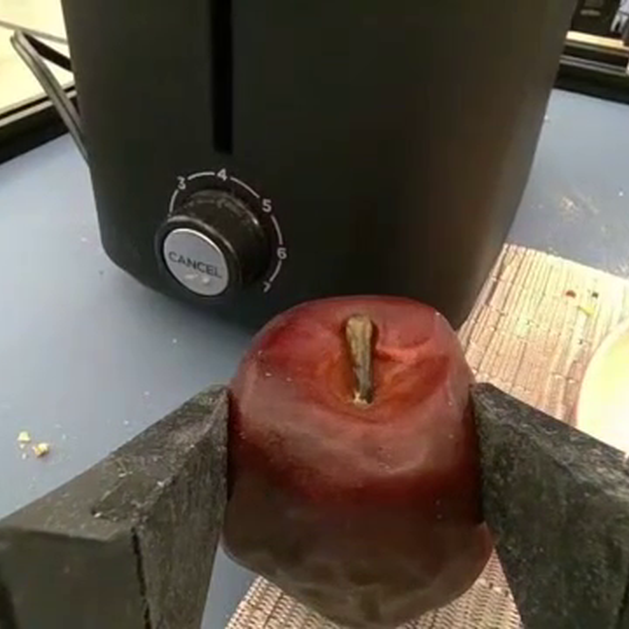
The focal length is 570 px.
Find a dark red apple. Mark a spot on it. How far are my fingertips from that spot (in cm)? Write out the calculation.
Where the fingertips would meet: pixel (350, 419), depth ~ 11.0 cm
Dark red apple: pixel (353, 525), depth ~ 9.1 cm
Forward = object depth - fingertip depth = 9.1 - 11.0 = -1.9 cm
Right of the fingertips ~ -0.1 cm
Down from the fingertips ~ 1.4 cm
Distance = sqrt(forward**2 + right**2 + down**2) = sqrt((-1.9)**2 + (-0.1)**2 + 1.4**2) = 2.4 cm
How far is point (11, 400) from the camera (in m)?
0.179
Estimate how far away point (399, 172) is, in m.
0.141
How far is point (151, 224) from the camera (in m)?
0.181
